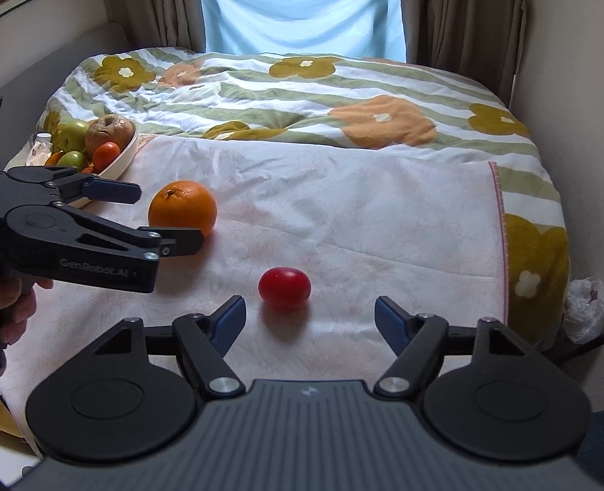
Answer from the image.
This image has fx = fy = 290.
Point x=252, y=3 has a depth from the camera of 1130 millimeters.
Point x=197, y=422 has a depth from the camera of 46 millimeters.
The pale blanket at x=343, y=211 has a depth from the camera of 250 millimeters.
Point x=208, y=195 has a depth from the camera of 227 millimeters.
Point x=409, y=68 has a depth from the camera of 898 millimeters.
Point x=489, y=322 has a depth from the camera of 81 millimeters.
